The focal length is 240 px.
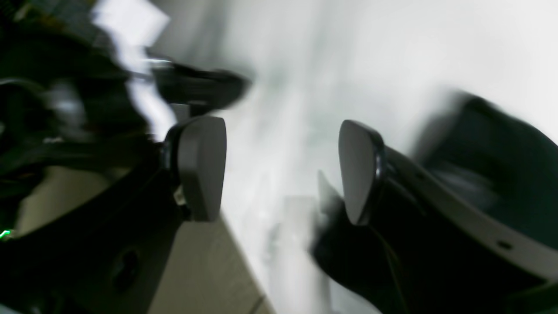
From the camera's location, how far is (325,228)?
11.36 inches

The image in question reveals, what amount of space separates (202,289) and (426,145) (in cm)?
128.7

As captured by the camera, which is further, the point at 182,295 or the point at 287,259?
the point at 182,295

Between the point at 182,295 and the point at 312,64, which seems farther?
the point at 182,295

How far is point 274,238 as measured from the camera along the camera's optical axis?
0.316m

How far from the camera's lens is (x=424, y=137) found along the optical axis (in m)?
0.258

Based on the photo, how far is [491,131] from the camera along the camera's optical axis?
23.0 centimetres

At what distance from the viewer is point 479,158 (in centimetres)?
23.0

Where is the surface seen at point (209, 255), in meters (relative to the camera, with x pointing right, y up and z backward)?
(-0.360, -0.505, -1.224)

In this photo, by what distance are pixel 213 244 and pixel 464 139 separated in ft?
3.969

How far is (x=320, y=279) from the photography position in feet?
0.925

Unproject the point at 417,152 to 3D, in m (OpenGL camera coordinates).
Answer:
(0.148, 0.005, -0.257)

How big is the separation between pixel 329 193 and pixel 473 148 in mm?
153

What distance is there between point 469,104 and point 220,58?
363 millimetres

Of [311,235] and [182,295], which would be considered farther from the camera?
[182,295]

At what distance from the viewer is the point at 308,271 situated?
290 mm

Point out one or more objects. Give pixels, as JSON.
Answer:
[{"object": "T-shirt", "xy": [493, 166]}]

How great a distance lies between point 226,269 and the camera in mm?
1166
